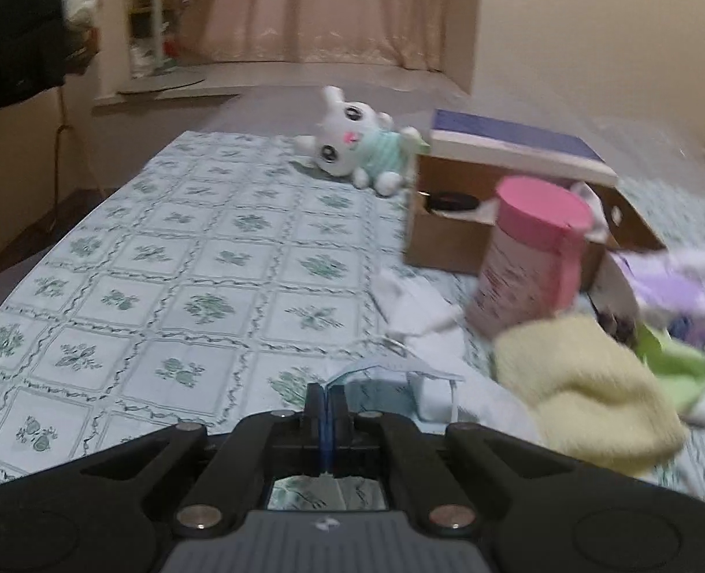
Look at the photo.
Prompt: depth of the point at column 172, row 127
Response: 151.4 centimetres.

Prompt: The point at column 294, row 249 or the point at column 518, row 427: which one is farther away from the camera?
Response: The point at column 294, row 249.

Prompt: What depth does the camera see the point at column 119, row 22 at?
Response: 141.6 centimetres.

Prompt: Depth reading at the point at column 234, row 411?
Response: 30.8 centimetres.

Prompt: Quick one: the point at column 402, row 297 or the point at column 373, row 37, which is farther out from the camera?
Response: The point at column 373, row 37.

